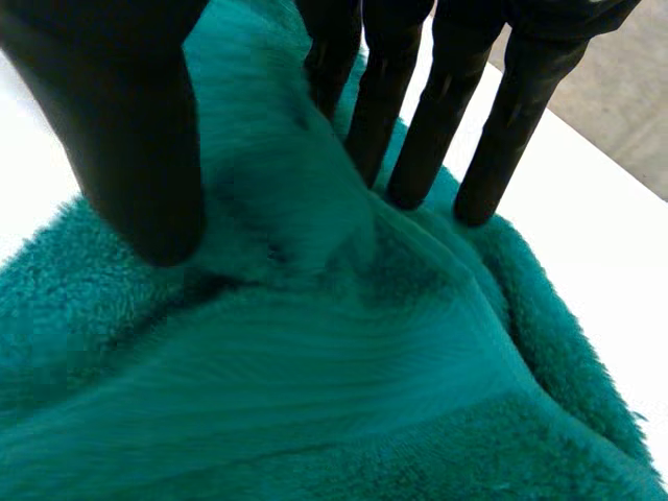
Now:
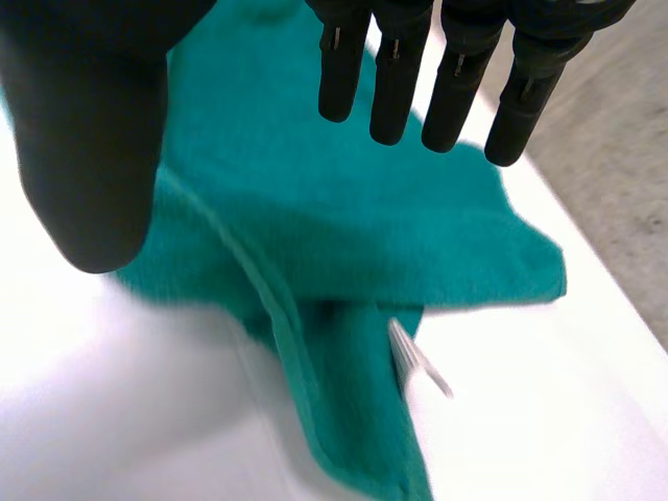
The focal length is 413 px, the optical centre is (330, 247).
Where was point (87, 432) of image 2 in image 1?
out of view
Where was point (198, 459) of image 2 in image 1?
out of view
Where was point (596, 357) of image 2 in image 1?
out of view
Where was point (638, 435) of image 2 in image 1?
out of view
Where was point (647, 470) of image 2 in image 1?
out of view
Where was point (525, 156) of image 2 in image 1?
[636, 187]
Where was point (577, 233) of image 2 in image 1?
out of view
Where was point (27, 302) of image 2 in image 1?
out of view
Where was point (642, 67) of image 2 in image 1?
out of view
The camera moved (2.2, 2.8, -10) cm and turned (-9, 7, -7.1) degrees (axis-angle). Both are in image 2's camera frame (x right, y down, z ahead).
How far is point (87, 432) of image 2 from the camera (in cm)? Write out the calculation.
Same point in image 1: out of view, so can't triangulate
Depth by eye ≈ 14.8 cm
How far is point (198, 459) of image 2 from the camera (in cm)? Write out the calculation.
Same point in image 1: out of view, so can't triangulate
Depth by eye ≈ 15.9 cm
